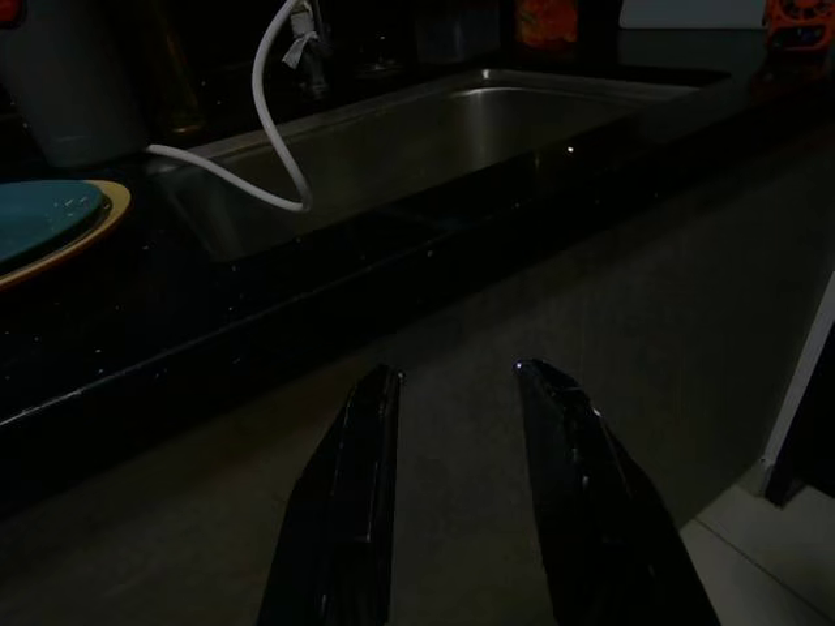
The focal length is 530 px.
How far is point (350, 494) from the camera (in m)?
0.073
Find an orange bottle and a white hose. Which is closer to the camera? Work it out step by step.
Orange bottle: pixel (546, 22), depth ≈ 76.3 cm
White hose: pixel (163, 150), depth ≈ 60.0 cm
Comparison: 60.0 < 76.3
Closer: white hose
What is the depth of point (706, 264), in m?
0.541
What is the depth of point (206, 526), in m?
0.328
